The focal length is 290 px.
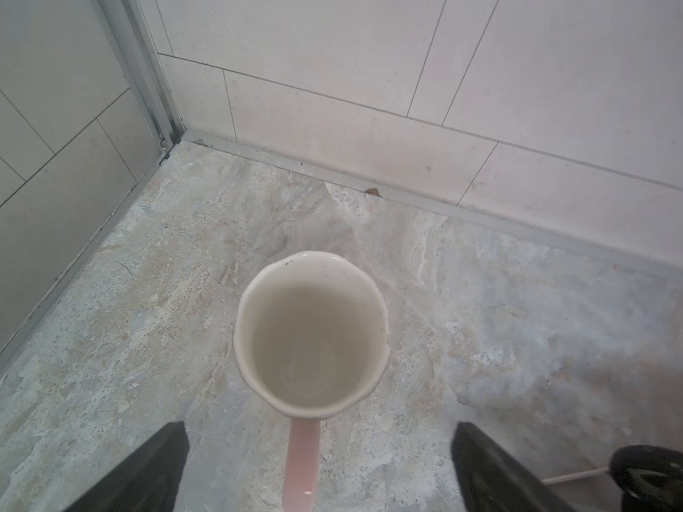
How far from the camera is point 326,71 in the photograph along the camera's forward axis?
0.991 feet

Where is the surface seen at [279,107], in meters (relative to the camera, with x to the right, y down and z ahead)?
(-0.075, -0.163, 0.344)

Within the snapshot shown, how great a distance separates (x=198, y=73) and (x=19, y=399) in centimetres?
34.3

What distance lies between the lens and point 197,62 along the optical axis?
0.33 metres

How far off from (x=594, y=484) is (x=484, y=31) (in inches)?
13.59

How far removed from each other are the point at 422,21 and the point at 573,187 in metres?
0.23

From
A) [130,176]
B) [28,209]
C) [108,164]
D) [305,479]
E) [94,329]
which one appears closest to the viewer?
[305,479]

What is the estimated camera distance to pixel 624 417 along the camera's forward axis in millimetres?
261

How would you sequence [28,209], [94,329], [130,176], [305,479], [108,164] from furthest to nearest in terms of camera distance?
[130,176]
[108,164]
[28,209]
[94,329]
[305,479]

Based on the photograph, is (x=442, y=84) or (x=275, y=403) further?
(x=442, y=84)

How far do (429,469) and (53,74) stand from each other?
46.0cm

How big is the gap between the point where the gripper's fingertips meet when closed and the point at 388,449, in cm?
16.3

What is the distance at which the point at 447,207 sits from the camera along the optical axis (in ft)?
1.22

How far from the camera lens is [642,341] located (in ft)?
0.99

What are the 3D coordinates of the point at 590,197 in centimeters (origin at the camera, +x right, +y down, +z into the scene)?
(27.0, -5.9, 34.1)

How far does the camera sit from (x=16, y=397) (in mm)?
199

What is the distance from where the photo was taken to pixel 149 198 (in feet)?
1.01

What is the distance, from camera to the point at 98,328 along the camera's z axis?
23.3 cm

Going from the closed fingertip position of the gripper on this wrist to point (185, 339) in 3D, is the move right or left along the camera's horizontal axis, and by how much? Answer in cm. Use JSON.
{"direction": "left", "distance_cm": 13.0}

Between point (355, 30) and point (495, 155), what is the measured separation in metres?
0.19

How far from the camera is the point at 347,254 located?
307 millimetres

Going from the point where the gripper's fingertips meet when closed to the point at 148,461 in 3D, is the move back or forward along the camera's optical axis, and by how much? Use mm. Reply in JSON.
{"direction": "back", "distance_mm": 25}

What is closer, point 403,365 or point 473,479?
point 473,479

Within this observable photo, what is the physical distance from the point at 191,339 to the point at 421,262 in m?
0.24

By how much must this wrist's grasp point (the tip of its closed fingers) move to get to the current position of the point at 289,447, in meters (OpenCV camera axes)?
(-0.016, 0.029, 0.040)

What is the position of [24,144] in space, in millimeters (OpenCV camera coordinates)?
(-288, -95, 242)

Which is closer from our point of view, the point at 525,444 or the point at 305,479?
the point at 305,479
